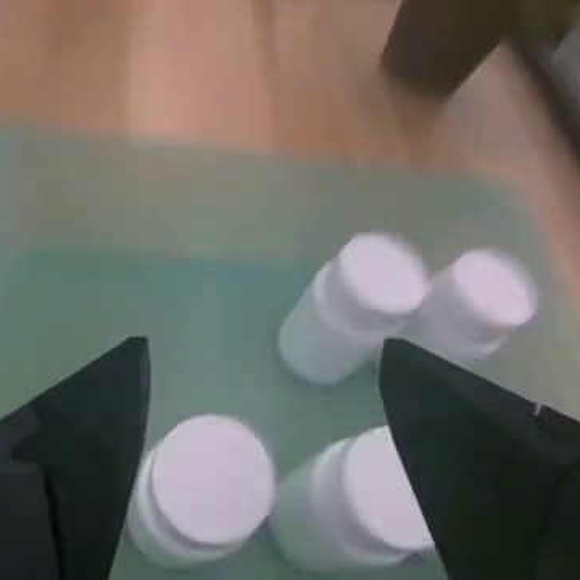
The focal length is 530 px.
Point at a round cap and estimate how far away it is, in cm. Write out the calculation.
Position in the image: (213, 477)
Opposite edges: (167, 434), (259, 525)
Apparent size = sqrt((259 - 167)^2 + (525 - 434)^2) = 129 px
True size ≈ 3.5 cm
Distance = focal length * true size / apparent size = 530 * 3.5 / 129 = 14.4 cm
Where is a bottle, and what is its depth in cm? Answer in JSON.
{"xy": [368, 289], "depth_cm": 19.5}
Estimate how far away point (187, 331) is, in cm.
24.8
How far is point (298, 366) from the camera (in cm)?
24.3
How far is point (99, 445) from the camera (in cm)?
7.6
